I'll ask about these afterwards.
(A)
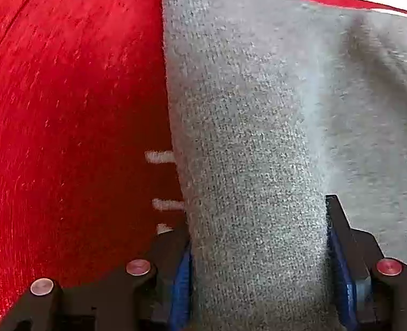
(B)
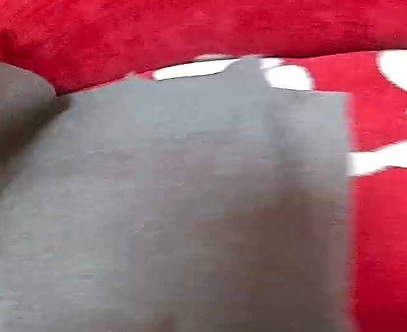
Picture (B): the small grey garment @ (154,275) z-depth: 174 mm.
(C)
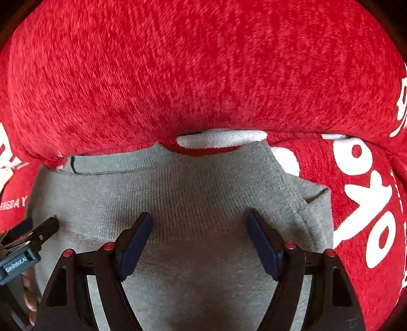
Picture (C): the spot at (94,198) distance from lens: 142 mm.
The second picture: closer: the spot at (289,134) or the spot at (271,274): The spot at (271,274).
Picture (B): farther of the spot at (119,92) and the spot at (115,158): The spot at (119,92).
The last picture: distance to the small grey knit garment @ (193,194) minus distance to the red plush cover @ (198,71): 51 mm.
